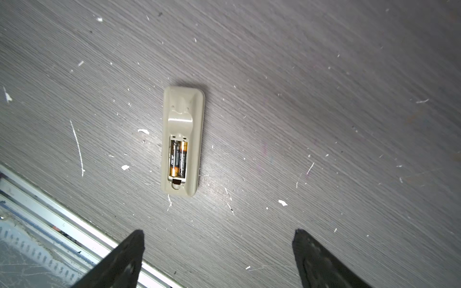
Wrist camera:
Input: From the camera's view, does the gripper sit left or right of the batteries?
Output: Right.
Input: Considering only the image's vertical axis, to reach the batteries, which way does the remote control need to move?
Output: Down.
Input: Lateral alignment with the remote control: which direction should the gripper move?
Output: Left.
